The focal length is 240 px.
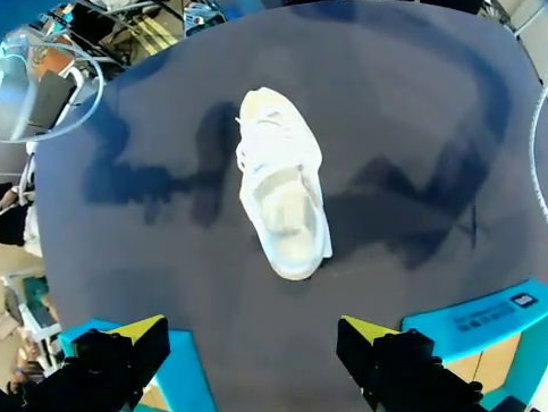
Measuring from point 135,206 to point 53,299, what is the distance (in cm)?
61.1

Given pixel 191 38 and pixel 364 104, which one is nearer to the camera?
pixel 364 104

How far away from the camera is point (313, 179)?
0.304m

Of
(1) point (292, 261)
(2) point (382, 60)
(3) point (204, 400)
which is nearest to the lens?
(1) point (292, 261)

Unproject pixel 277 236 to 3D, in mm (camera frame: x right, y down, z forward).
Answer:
(4, 37, 288)

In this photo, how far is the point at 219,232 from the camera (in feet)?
1.337

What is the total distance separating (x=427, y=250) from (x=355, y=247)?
0.129 m

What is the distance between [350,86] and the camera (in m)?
0.364

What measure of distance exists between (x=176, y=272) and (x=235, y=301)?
0.131 m

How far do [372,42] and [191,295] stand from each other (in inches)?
23.80

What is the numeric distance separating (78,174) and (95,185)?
100mm

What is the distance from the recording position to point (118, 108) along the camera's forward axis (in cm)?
46.4

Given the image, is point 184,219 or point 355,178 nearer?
point 355,178

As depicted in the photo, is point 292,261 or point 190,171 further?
point 190,171

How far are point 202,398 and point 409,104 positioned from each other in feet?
2.311

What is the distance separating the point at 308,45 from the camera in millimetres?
376

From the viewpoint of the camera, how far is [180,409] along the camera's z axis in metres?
0.300

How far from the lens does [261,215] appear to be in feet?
0.934

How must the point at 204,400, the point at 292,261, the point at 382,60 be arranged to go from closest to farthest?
the point at 292,261, the point at 382,60, the point at 204,400

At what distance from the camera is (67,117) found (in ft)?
1.698

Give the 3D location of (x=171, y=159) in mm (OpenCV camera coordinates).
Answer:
(-194, -93, 428)

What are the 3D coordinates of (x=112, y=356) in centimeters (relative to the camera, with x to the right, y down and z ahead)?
(-5.1, 4.7, 5.2)

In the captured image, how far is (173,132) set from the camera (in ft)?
1.405
